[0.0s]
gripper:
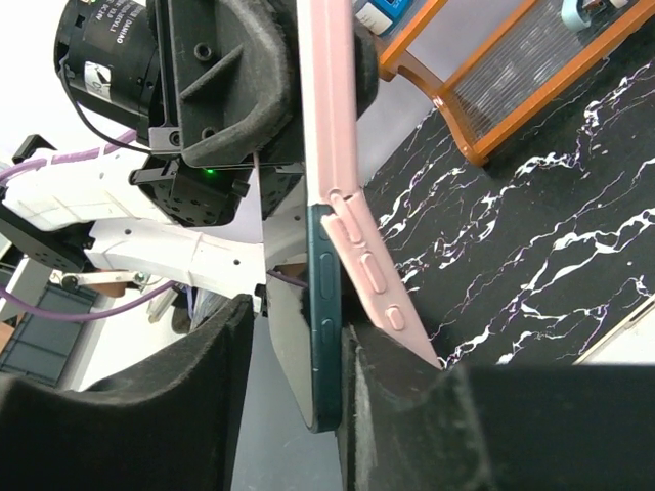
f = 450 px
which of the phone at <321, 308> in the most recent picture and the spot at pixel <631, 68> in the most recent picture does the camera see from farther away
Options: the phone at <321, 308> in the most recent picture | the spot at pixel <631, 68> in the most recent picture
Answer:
the spot at pixel <631, 68> in the most recent picture
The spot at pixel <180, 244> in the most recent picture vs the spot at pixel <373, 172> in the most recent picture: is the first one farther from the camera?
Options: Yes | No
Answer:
No
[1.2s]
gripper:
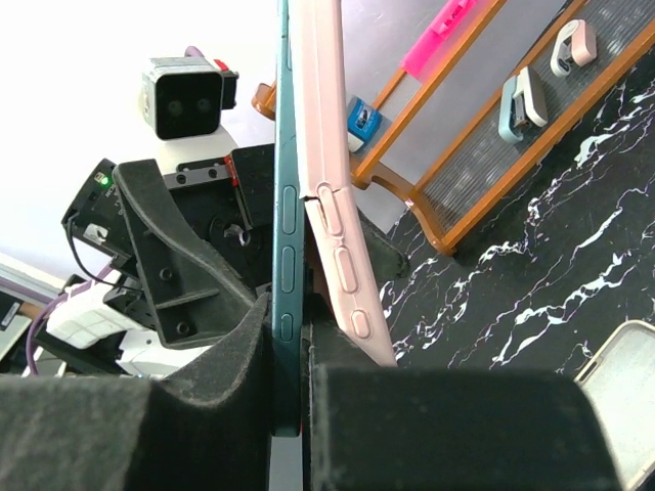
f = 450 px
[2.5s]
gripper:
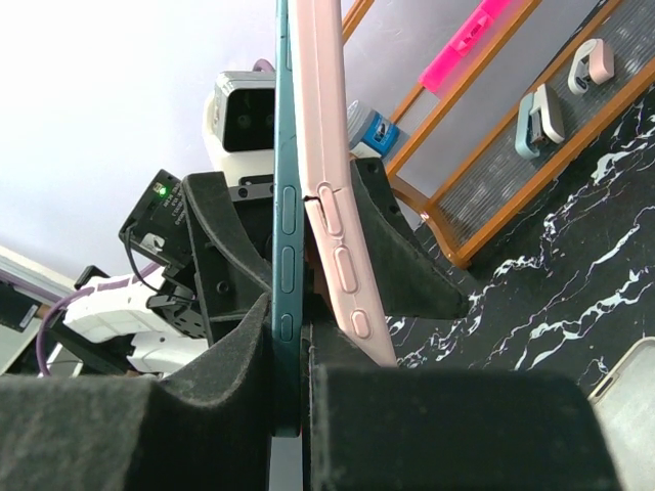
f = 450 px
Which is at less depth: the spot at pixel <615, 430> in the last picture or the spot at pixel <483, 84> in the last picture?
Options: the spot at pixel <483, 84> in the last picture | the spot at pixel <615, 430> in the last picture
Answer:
the spot at pixel <615, 430> in the last picture
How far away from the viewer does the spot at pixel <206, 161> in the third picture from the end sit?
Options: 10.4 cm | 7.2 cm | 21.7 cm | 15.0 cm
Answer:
15.0 cm
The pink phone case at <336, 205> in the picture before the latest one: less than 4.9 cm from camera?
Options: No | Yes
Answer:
No
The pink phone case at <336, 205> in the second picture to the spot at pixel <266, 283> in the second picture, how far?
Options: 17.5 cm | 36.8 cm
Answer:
17.5 cm
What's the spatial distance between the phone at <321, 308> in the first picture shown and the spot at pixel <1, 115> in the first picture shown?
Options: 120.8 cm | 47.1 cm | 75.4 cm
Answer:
75.4 cm
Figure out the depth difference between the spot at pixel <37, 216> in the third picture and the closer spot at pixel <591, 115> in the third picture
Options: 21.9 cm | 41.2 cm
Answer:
21.9 cm
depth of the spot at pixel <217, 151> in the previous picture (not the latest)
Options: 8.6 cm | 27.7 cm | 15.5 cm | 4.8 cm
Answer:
27.7 cm
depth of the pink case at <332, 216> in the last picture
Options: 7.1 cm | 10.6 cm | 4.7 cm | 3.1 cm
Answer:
10.6 cm
